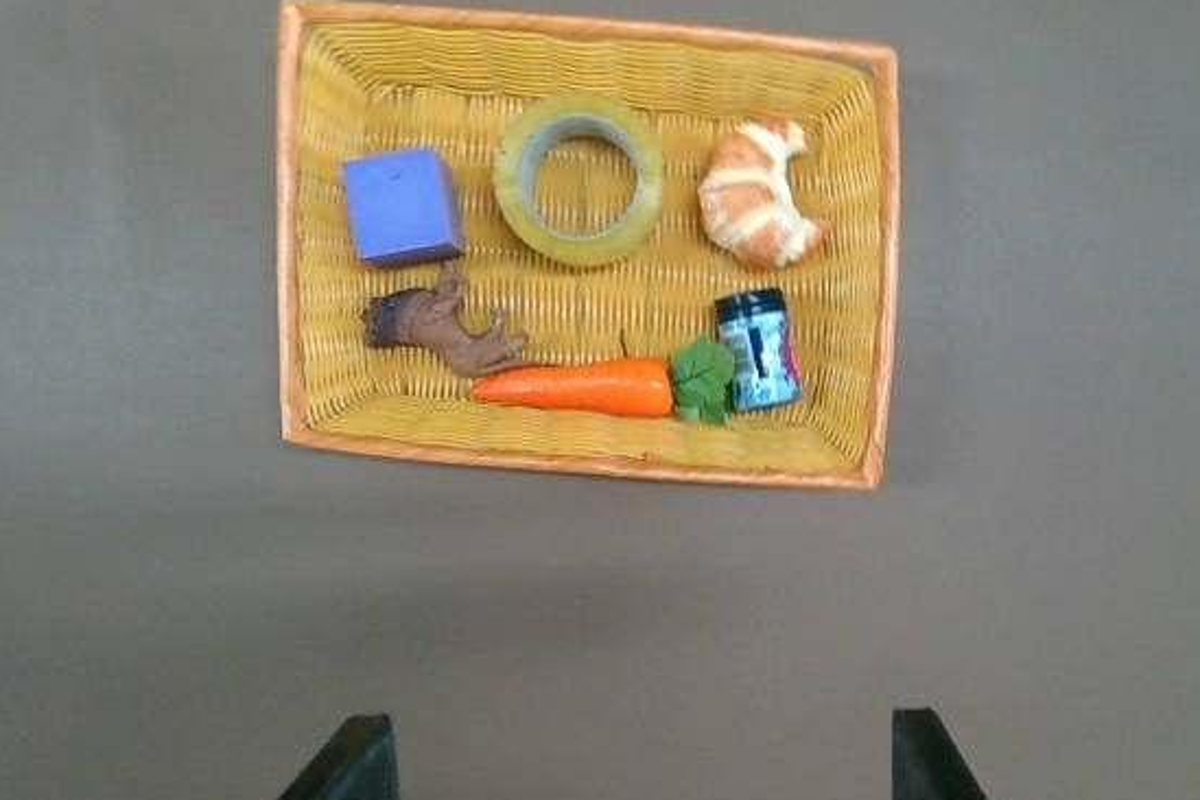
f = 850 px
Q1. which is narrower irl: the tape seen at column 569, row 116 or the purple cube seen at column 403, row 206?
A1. purple cube

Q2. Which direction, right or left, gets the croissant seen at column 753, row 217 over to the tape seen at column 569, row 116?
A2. left

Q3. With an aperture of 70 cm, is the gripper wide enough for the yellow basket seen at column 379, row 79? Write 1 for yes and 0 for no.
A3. 1

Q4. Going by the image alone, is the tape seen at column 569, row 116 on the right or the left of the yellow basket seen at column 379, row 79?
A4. right

